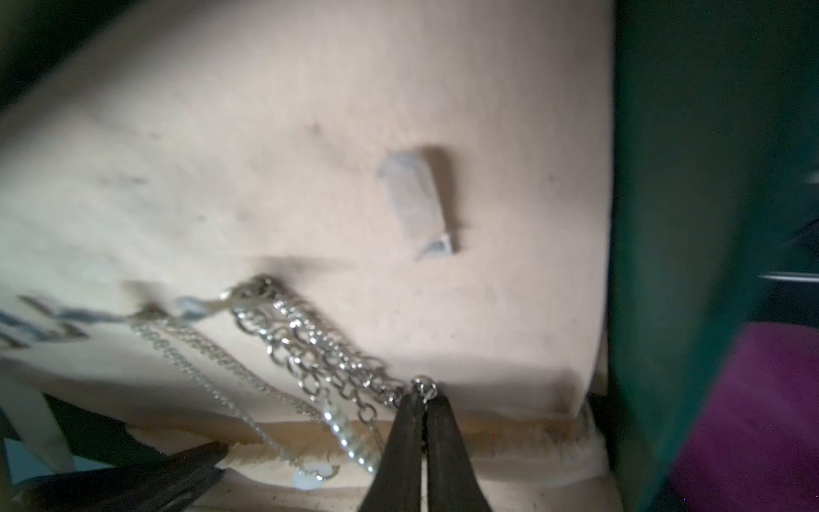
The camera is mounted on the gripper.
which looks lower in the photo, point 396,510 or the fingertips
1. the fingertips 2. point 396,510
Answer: 2.
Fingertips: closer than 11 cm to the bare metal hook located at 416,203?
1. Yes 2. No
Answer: 1.
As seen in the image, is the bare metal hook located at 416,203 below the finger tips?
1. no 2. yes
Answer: 1.
